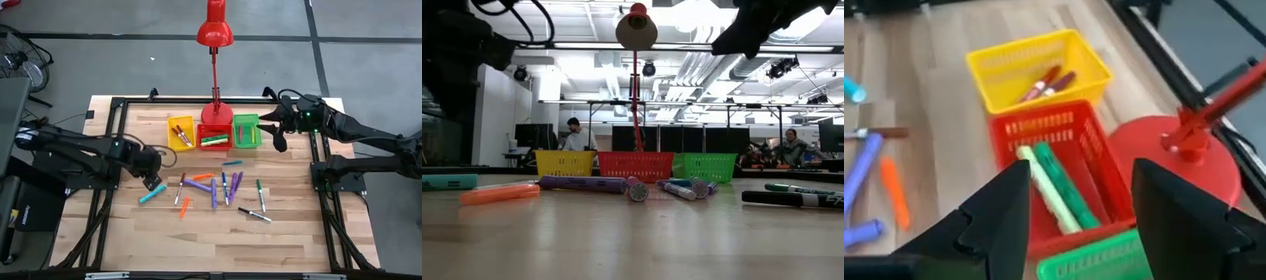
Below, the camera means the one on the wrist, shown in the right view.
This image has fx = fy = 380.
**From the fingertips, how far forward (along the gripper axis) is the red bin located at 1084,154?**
I'd say 0.289 meters.

